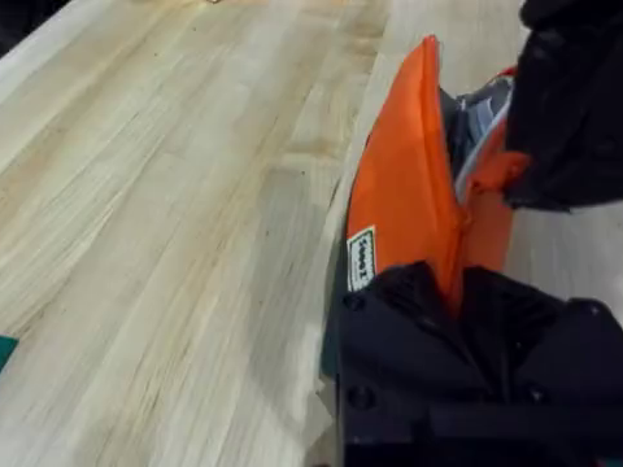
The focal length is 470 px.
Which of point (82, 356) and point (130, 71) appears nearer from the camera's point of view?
point (82, 356)

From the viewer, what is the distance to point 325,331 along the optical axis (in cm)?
26.2

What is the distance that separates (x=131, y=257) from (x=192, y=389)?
0.317 feet

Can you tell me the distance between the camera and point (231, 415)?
0.779ft

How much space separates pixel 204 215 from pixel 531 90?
21.5 centimetres

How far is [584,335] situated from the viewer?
0.473ft

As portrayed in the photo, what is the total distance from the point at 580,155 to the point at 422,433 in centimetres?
8.8

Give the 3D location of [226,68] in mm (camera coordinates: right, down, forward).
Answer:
(-75, -147, 424)

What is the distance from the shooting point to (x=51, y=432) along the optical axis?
0.230 metres

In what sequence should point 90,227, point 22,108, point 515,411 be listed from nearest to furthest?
point 515,411 → point 90,227 → point 22,108

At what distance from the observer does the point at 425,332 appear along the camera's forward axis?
0.145 metres

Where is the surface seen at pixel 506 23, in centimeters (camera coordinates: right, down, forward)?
(20.6, -22.0, 49.3)

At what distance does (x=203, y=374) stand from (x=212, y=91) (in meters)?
0.248

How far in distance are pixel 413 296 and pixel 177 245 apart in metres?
0.183

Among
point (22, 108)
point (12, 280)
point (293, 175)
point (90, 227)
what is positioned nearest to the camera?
point (12, 280)

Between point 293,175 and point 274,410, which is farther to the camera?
point 293,175

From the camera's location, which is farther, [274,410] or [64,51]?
[64,51]

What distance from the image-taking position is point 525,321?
0.526 ft

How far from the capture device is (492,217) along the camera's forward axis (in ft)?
0.665

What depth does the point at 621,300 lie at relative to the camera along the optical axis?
11.23 inches

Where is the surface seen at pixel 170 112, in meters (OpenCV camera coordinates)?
(-0.112, -0.097, 0.384)

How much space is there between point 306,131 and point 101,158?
0.153 metres

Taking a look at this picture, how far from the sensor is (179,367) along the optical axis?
25.2cm
